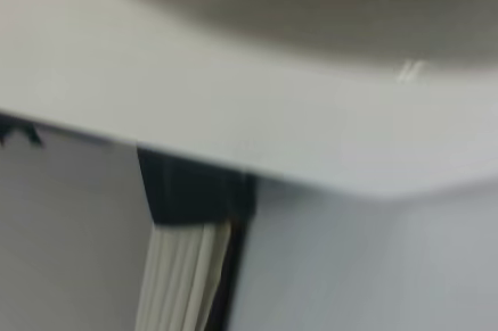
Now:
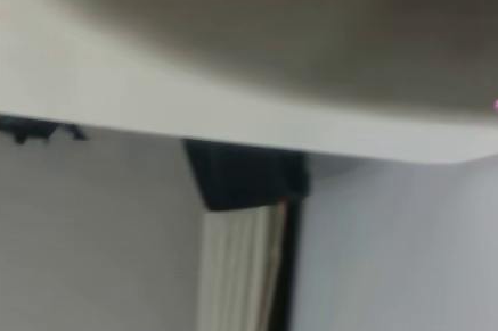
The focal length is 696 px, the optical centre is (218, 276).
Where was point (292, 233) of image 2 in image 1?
[234, 255]
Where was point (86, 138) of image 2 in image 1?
[41, 143]
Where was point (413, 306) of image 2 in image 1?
[337, 329]
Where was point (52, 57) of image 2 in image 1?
[19, 48]
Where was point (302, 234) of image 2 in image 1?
[243, 257]
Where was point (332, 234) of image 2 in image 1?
[271, 258]
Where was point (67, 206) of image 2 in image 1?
[16, 207]
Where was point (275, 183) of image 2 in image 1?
[221, 203]
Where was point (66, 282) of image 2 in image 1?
[6, 283]
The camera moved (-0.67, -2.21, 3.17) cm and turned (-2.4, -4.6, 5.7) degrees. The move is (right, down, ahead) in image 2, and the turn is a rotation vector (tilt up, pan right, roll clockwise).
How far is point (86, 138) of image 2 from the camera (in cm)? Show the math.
Same point in image 1: (41, 143)
Lens distortion: small
Corrected for the turn = (41, 143) rotated by (2.4, 4.6, -5.7) degrees = (85, 131)
Disparity in y = 131 - 138 = -7 px, too small to triangulate
Estimated depth ~ 148.6 cm
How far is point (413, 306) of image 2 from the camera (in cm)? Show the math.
Same point in image 1: (337, 329)
Lens distortion: small
Corrected for the turn = (337, 329) rotated by (2.4, 4.6, -5.7) degrees = (398, 285)
Disparity in y = 285 - 306 = -21 px
Pixels from centre = 285 - 276 = 9 px
Depth = (focal length * move down - pixels from centre * move ahead) / disparity = (696 * (-2.21) - 9 * 3.17) / (-21) = (-1538.16 - 28.53) / (-21) = -1566.69 / (-21) = 74.6 cm
